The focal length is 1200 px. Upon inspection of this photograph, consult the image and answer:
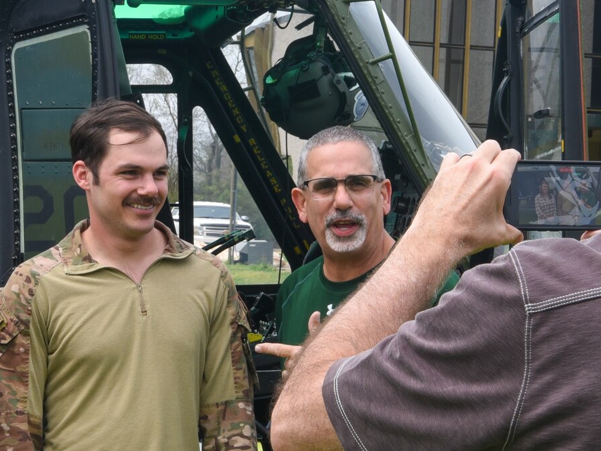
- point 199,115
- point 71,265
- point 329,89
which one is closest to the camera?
point 71,265

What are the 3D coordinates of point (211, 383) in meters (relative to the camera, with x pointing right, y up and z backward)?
(-0.21, -0.38, -2.89)

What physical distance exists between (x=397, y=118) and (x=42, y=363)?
5.54 ft

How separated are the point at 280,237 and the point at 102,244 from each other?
236cm

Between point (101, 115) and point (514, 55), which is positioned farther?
point (514, 55)

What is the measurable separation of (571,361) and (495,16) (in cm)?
2042

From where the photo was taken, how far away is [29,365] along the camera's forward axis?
8.88 feet

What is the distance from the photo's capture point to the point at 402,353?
1.37 m

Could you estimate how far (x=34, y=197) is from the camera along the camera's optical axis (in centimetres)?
351

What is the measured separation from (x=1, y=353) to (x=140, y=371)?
0.31 meters

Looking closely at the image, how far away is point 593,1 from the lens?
70.3 feet

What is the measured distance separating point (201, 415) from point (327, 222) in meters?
0.56

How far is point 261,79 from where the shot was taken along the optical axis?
4.88 m

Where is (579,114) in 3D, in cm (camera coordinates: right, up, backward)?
(87, 35, -378)

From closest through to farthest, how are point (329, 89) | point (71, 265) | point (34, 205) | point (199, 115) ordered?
point (71, 265) → point (34, 205) → point (329, 89) → point (199, 115)

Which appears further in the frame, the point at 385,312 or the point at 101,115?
the point at 101,115

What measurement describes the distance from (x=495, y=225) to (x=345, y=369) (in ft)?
1.08

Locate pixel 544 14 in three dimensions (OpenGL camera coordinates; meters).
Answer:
(0.78, 0.68, -3.90)

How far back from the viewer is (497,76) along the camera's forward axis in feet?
13.8

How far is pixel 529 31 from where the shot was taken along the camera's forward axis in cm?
400

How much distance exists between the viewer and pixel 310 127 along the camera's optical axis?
4579 millimetres

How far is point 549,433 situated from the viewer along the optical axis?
128cm

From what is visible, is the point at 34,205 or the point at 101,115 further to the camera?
the point at 34,205
